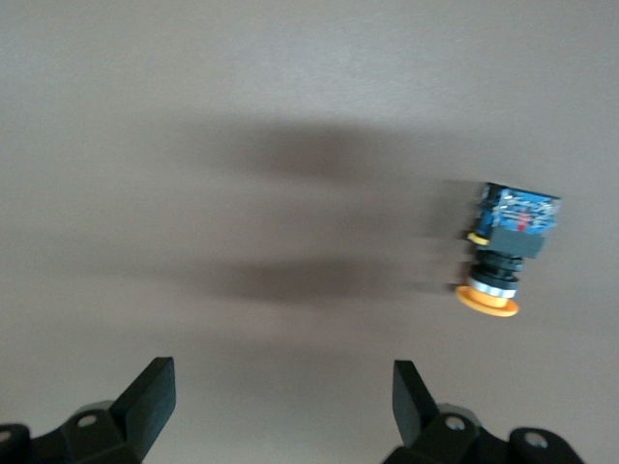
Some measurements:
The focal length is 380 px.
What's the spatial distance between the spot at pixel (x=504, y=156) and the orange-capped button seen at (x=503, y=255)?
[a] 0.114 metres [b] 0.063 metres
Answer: [b]
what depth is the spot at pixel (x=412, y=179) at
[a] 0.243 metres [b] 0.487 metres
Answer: [a]
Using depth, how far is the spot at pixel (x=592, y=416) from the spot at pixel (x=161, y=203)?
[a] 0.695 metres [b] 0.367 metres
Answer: [b]
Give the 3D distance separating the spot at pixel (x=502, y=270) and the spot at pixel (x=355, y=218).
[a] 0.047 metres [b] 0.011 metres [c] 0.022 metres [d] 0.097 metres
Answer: [d]
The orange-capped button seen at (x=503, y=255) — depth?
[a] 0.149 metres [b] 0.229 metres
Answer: [b]
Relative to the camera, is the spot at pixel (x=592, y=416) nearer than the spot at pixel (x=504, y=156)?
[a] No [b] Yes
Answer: [a]
